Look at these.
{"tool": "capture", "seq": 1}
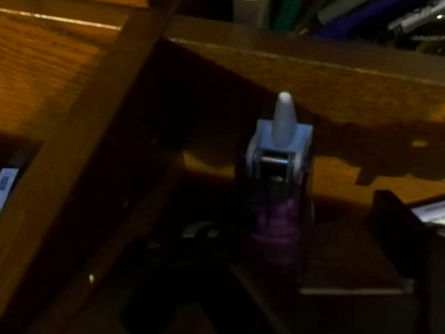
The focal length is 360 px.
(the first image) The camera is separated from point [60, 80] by 18 cm.
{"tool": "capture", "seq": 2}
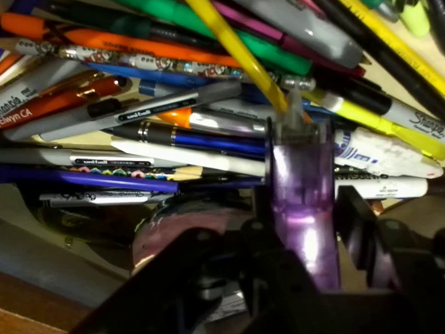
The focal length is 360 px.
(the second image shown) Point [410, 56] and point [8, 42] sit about 20 cm from each other.
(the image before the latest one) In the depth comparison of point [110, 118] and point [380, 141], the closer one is point [110, 118].
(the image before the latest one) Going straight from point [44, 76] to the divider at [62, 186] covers 10 cm.
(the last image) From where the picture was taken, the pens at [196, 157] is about 23 cm away.
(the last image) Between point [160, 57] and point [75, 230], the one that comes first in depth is point [160, 57].
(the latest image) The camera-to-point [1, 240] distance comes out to 21 cm.
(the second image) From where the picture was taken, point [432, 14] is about 18 cm away.
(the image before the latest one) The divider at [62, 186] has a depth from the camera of 10 cm.
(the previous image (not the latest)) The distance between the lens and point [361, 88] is 14 cm.
